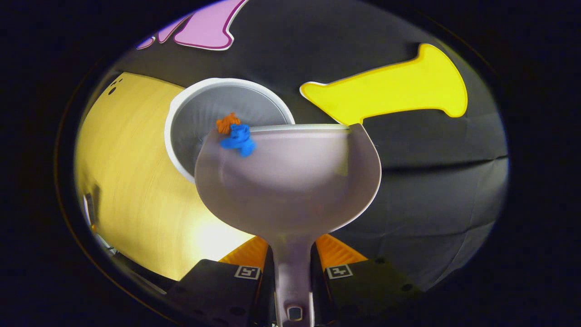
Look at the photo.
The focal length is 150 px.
Prompt: Am I right that the dustpan at pixel (290, 181) is closer to the camera than the surface at (216, 190), or not?
Response: no

Prompt: Am I right that the surface at (281, 196) is closer to the camera than the surface at (306, 249), or not?
Response: no

Prompt: Am I right that the surface at (266, 254) is closer to the camera than the surface at (298, 210), or not?
Response: yes

Prompt: dist the surface at (300, 216) to the dustpan at pixel (290, 181) (inches)? A rough figure will do.
Response: The distance from the surface at (300, 216) to the dustpan at pixel (290, 181) is 2 inches.

